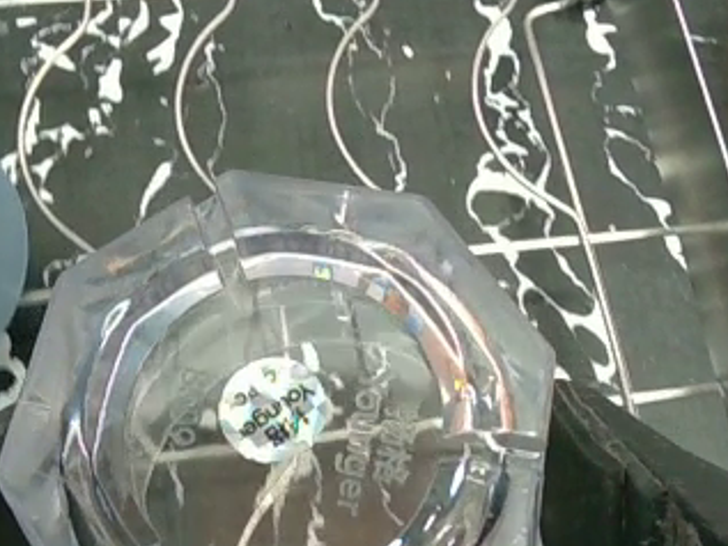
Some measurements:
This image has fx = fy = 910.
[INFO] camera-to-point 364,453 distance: 11.7 centimeters
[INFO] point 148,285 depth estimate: 12.2 centimeters
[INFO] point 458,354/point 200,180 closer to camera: Point 458,354
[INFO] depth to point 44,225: 26.0 centimeters
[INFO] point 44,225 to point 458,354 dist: 17.7 centimeters
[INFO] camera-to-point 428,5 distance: 29.8 centimeters
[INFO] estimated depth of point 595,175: 28.0 centimeters
